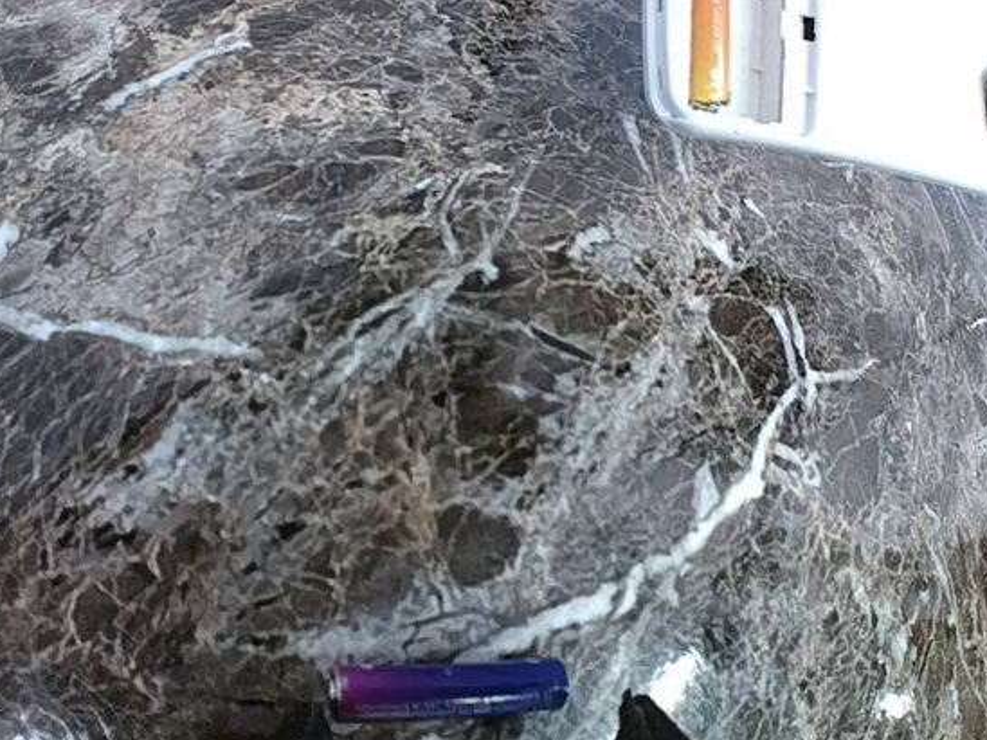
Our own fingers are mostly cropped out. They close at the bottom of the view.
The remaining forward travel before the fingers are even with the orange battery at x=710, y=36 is 5.8 centimeters.
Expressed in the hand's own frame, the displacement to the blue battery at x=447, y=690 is 0.5 centimeters to the left, 0.2 centimeters up and 0.7 centimeters forward.
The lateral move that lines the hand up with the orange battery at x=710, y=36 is 4.6 centimeters to the right.
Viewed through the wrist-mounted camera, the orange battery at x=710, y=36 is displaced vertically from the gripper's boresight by 11.2 centimeters up.
